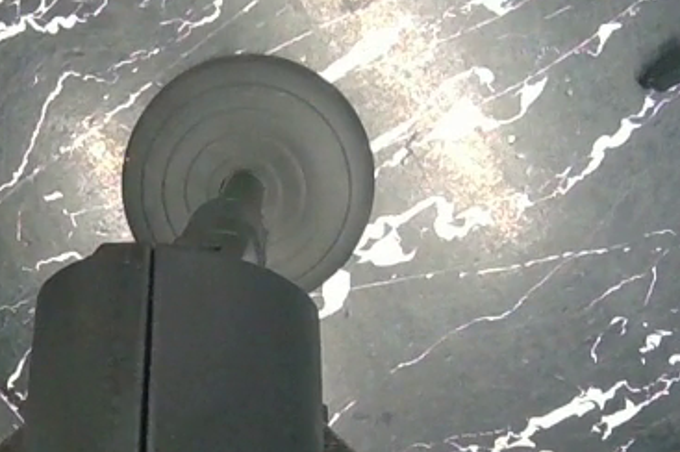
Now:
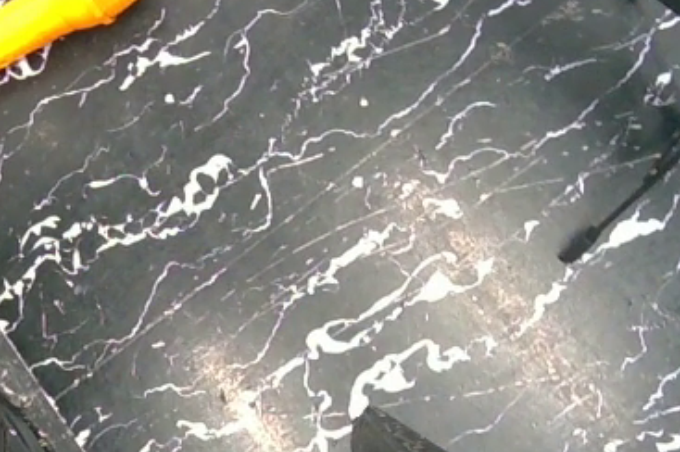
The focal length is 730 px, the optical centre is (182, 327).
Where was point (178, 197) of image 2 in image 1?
out of view
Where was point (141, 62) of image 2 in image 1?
out of view
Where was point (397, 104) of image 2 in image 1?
out of view
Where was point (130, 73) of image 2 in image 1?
out of view
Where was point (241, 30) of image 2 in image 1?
out of view
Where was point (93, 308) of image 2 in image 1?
out of view
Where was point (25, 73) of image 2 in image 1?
out of view
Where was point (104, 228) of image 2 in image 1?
out of view
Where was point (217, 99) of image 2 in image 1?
out of view
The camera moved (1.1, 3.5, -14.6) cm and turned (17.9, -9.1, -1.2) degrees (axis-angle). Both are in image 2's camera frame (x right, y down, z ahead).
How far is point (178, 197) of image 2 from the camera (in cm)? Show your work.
In image 1: out of view, so can't triangulate
Estimated depth ≈ 48.5 cm
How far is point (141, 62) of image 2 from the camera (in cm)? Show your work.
In image 1: out of view, so can't triangulate
Estimated depth ≈ 48.8 cm
